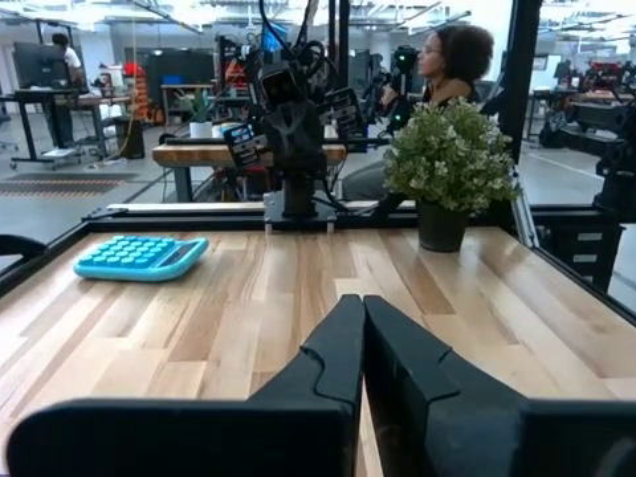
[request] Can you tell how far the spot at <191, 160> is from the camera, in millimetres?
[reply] 1755
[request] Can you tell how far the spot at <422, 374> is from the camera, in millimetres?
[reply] 65
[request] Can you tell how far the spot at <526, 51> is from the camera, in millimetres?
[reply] 670
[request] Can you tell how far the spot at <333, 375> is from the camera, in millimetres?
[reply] 65
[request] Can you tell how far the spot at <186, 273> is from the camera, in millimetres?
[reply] 592
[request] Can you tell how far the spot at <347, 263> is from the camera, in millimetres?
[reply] 622
